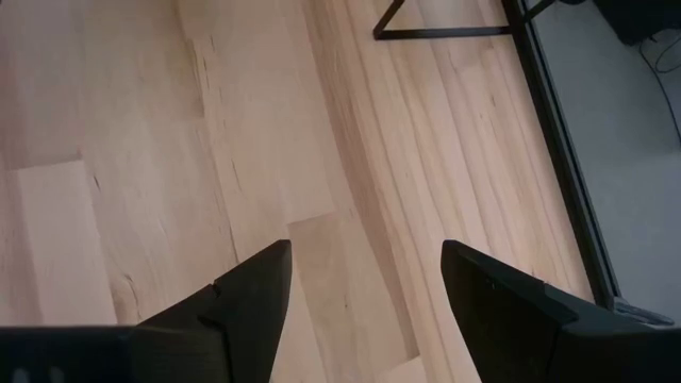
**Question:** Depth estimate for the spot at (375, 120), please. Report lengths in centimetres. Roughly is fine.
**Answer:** 35 cm

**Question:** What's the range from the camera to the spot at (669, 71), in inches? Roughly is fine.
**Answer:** 75 in

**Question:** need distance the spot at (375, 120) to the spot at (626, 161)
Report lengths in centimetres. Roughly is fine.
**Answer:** 192 cm

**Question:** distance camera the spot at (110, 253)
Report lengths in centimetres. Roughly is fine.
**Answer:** 25 cm

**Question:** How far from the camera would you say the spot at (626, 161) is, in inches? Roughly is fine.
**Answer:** 66 in

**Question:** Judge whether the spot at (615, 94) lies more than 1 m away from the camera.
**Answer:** yes

